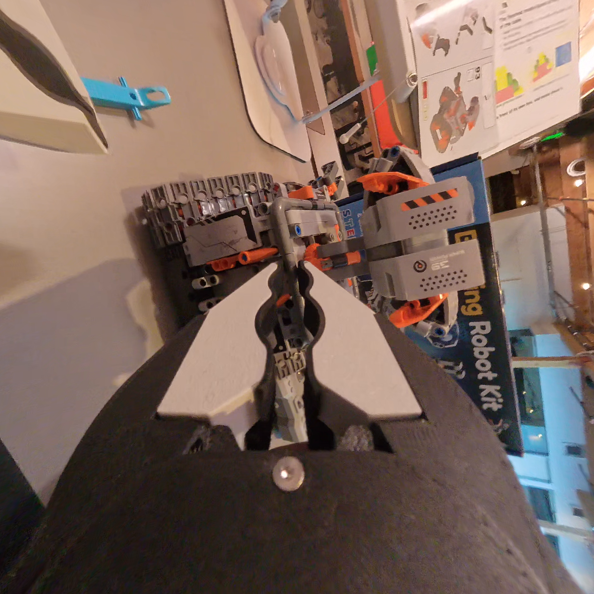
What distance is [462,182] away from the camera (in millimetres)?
132

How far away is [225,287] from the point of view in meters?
0.188

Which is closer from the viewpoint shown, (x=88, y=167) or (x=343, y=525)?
(x=343, y=525)

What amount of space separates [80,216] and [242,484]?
7.31 inches

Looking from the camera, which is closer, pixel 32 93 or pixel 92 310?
pixel 32 93

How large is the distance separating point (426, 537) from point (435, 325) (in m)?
0.149

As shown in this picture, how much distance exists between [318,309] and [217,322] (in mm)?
36

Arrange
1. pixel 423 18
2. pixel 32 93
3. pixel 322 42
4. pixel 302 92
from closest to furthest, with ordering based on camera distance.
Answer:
pixel 32 93 < pixel 423 18 < pixel 302 92 < pixel 322 42

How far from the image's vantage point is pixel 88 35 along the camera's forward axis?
0.175m

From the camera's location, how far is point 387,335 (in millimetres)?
87

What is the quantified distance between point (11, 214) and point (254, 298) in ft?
0.466

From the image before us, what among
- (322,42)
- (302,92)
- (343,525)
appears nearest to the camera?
(343,525)

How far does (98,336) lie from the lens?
6.35 inches

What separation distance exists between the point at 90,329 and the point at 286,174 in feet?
1.055

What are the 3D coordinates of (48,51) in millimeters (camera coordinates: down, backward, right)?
(-75, -77, -75)

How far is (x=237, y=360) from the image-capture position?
3.03 inches

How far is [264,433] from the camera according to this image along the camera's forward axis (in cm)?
25.0

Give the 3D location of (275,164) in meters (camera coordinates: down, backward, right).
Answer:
(-0.184, -0.362, -0.030)

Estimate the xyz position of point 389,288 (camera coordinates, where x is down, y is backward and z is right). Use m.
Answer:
(-0.005, -0.154, 0.053)

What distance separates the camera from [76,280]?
155 millimetres

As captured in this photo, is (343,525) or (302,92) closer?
(343,525)

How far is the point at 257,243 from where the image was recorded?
5.93 inches

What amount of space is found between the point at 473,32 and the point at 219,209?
0.369m
